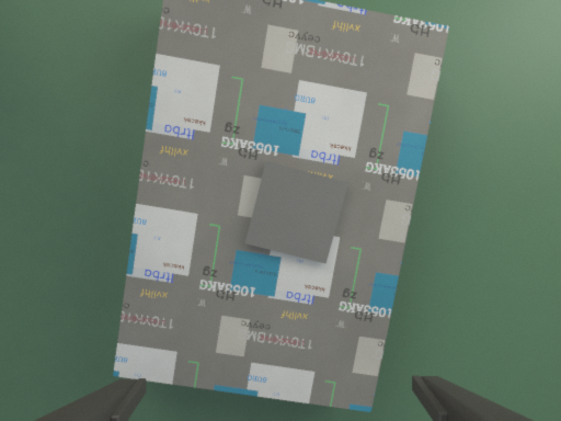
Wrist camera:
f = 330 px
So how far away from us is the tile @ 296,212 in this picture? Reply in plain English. From the lens, the tile @ 296,212 is about 20.0 centimeters away.
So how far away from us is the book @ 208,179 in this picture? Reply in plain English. From the lens, the book @ 208,179 is about 20.0 centimeters away.
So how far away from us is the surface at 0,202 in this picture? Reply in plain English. From the lens, the surface at 0,202 is about 23.2 centimeters away.
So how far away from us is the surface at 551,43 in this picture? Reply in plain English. From the lens, the surface at 551,43 is about 23.4 centimeters away.
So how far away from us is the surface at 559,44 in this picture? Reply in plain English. From the lens, the surface at 559,44 is about 23.4 centimeters away.
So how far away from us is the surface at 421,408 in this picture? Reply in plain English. From the lens, the surface at 421,408 is about 25.6 centimeters away.
